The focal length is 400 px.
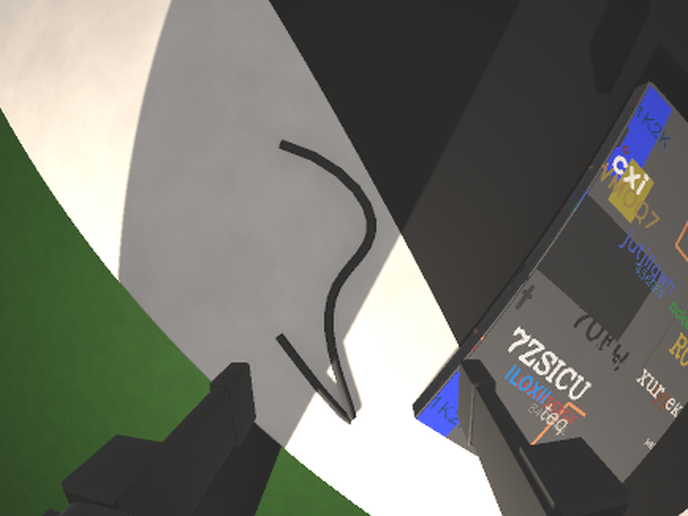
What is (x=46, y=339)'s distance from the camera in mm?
1120

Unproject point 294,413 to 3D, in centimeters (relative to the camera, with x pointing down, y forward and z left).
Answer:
(8.8, 21.3, 2.8)

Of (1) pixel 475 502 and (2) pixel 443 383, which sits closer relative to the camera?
(2) pixel 443 383

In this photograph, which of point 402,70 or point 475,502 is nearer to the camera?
point 402,70

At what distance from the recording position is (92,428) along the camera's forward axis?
3.755 ft

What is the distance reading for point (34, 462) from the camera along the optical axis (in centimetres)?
120.9

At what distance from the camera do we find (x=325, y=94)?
19.3cm

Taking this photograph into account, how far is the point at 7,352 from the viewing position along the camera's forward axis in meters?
1.15

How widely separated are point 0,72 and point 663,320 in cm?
48.8

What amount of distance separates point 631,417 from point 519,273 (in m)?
0.12

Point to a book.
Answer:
(617, 296)

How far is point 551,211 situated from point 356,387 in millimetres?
141

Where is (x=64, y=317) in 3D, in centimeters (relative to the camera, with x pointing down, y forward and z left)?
(19.3, 110.2, 94.2)

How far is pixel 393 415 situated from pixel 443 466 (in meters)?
0.05

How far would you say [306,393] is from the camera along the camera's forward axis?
21.1cm

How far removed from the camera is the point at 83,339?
1.10 metres

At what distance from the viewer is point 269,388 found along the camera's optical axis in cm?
21.3
